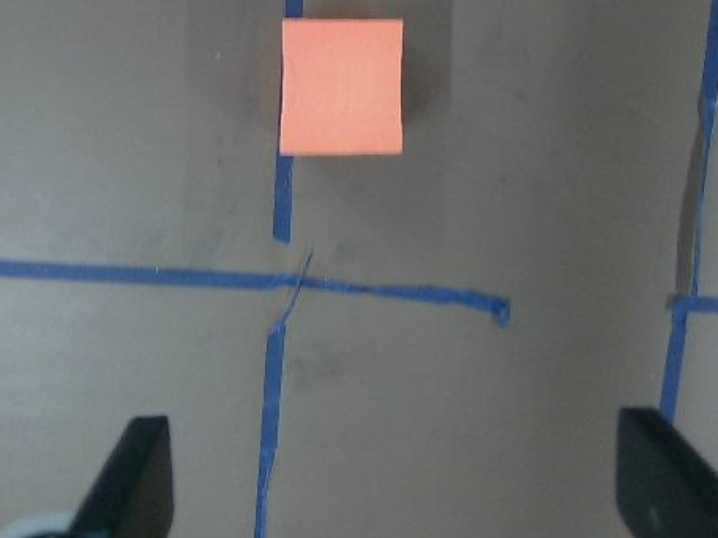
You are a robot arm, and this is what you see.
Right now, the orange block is 21.7 cm from the gripper tips.
